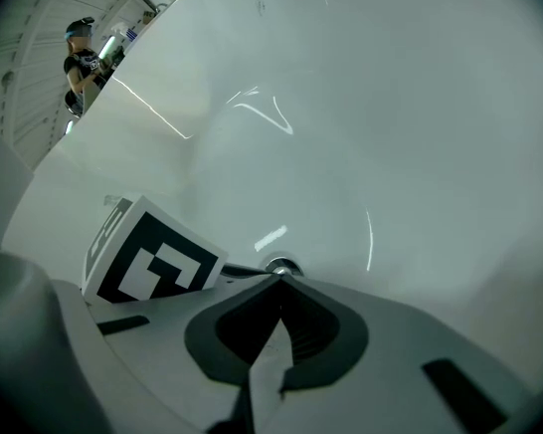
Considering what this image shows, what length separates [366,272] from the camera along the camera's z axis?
139 mm

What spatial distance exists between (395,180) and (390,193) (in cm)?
1.6

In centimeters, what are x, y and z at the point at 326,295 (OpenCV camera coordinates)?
(2.9, 4.3, 7.5)

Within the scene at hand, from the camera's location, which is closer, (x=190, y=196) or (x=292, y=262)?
(x=292, y=262)

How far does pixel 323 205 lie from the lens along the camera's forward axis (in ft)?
0.613

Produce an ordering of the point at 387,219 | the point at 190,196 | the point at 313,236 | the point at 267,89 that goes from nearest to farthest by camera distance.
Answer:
the point at 387,219 → the point at 313,236 → the point at 267,89 → the point at 190,196

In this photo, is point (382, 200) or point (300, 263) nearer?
point (382, 200)

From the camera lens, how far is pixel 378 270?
5.09 inches

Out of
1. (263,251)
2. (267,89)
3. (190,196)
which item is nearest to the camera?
(263,251)

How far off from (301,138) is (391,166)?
147 millimetres

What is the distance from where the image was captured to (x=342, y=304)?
0.065 metres

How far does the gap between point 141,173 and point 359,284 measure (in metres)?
0.690

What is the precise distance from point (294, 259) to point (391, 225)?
0.126m

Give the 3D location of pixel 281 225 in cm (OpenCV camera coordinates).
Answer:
(1.6, 1.3, 22.5)

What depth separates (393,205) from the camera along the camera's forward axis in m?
0.132

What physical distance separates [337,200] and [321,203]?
0.021 meters

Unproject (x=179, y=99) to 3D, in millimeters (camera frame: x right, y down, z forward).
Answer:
(-401, -489, 477)

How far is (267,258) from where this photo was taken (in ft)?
0.747

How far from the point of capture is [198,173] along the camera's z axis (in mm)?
447

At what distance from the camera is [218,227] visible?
1.038 ft

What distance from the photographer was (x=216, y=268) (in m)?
0.085
